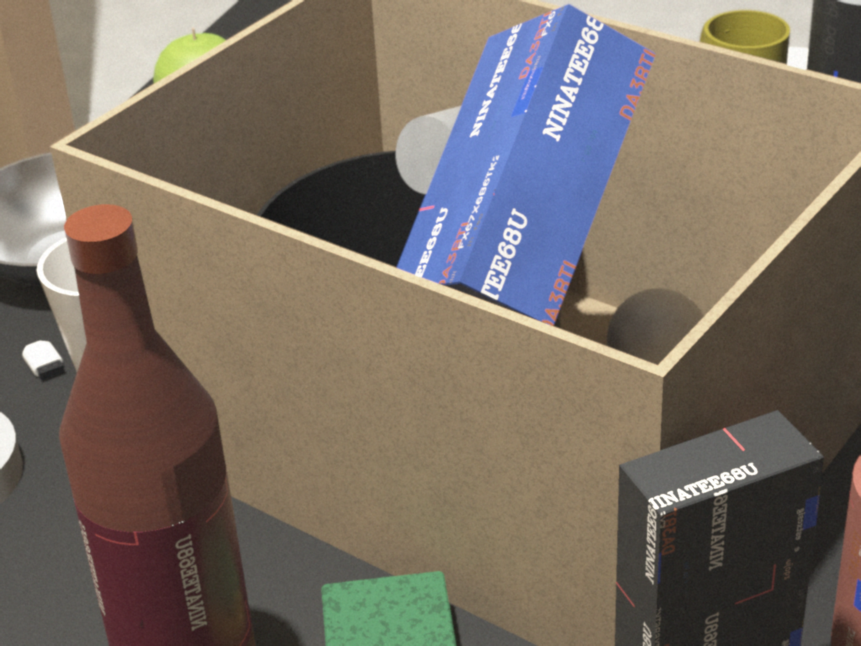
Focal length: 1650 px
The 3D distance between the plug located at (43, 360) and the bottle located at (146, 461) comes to thirty-nine centimetres.
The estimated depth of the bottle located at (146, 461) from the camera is seventy-six centimetres.
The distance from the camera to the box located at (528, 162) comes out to eighty-seven centimetres.
